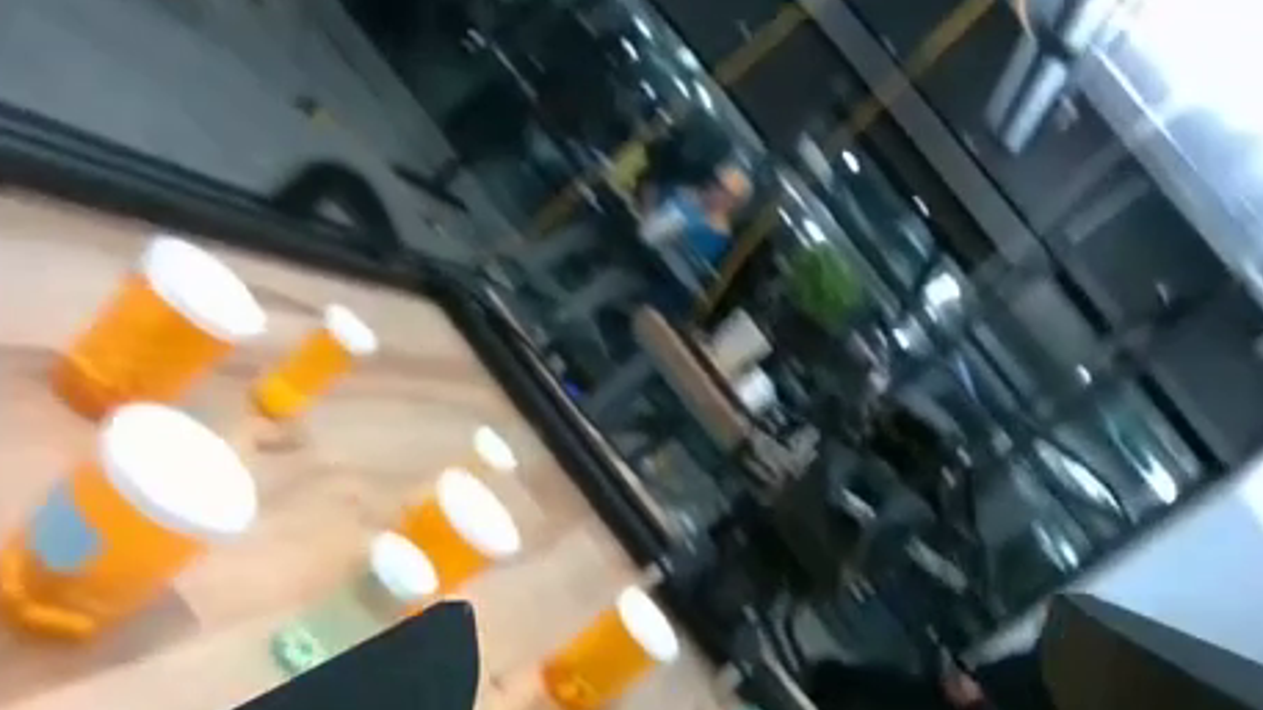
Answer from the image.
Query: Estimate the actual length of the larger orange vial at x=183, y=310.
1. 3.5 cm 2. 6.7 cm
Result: 2.
